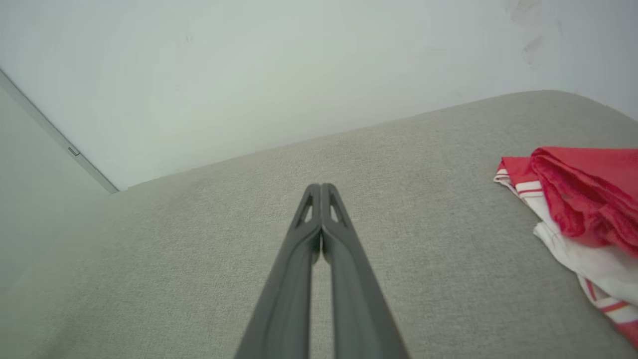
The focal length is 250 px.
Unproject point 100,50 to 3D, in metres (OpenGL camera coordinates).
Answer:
(-0.597, 0.348, -0.645)

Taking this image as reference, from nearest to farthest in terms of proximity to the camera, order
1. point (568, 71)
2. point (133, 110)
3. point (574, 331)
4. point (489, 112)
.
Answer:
point (574, 331), point (489, 112), point (568, 71), point (133, 110)

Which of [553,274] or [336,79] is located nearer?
[553,274]

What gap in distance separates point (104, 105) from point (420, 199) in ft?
3.131

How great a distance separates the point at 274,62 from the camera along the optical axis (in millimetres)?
611

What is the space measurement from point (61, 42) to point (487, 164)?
3.453 ft

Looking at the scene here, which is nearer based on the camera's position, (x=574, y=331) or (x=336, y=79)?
(x=574, y=331)

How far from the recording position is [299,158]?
1.467ft

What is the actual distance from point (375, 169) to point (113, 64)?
0.790 m

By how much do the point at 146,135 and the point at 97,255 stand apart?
1.702ft

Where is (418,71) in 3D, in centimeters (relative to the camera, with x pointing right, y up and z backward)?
(24.0, 25.1, -58.0)

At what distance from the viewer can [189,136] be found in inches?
30.74

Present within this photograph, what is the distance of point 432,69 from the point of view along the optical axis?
0.573m

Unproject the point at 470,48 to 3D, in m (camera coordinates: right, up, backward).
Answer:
(0.341, 0.287, -0.536)

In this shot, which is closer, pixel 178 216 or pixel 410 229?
pixel 410 229

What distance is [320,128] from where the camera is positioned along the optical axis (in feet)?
2.300

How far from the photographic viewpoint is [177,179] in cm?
57.6

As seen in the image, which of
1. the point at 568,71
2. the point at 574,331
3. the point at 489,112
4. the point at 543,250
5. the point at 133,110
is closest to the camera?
the point at 574,331

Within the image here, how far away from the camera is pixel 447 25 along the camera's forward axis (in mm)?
517

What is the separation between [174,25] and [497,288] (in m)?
0.786

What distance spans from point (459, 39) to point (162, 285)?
708 mm

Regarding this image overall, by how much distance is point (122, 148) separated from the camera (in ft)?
2.802

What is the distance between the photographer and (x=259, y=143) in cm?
75.7
